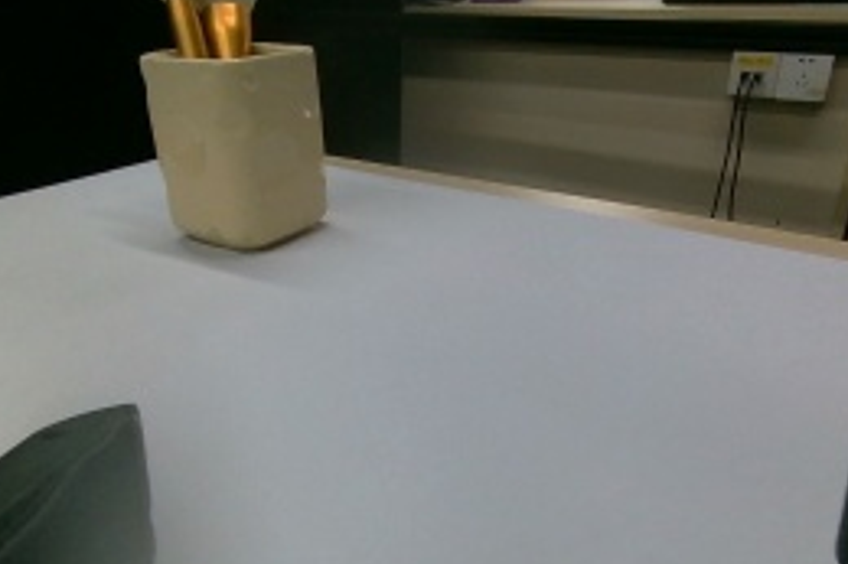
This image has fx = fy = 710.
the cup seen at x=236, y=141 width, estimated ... 96 millimeters
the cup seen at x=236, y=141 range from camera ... 394 millimeters
